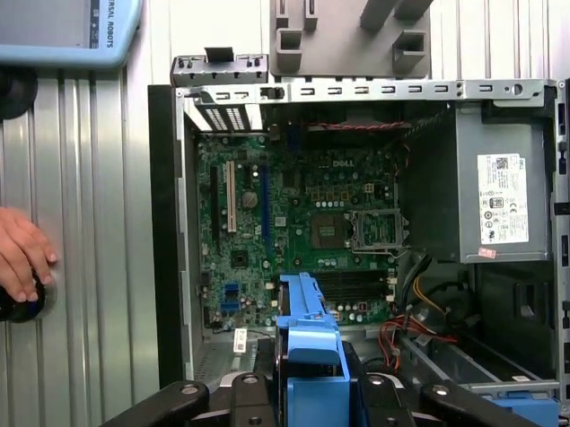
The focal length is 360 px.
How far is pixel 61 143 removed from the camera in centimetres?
45.7

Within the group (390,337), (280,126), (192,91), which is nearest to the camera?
(192,91)

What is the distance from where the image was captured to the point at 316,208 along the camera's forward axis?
448 mm

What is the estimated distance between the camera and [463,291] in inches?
18.02

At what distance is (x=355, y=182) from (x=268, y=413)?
38.2 cm

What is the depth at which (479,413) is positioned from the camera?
9.3 centimetres

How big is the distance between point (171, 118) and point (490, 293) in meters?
0.406

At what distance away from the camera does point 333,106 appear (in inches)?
11.69

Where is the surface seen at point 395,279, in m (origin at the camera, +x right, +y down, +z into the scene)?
(0.135, 0.080, 0.431)

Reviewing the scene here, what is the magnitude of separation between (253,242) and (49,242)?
0.875 feet

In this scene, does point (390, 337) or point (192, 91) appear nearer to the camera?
point (192, 91)

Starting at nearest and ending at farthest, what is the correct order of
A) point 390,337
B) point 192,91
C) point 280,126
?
1. point 192,91
2. point 280,126
3. point 390,337

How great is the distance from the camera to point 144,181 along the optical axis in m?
0.460

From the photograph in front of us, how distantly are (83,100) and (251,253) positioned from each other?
0.968ft

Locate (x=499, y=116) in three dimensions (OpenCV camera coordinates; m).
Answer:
(0.182, -0.083, 0.299)

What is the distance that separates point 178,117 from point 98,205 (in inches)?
9.38

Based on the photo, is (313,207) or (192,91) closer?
(192,91)

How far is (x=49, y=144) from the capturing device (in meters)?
0.456

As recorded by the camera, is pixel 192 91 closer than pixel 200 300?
Yes

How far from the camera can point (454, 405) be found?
97mm

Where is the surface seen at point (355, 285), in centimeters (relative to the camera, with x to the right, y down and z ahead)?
(8.8, 9.1, 44.3)

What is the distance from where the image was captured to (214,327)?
1.436 feet

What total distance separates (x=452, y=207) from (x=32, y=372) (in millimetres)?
542
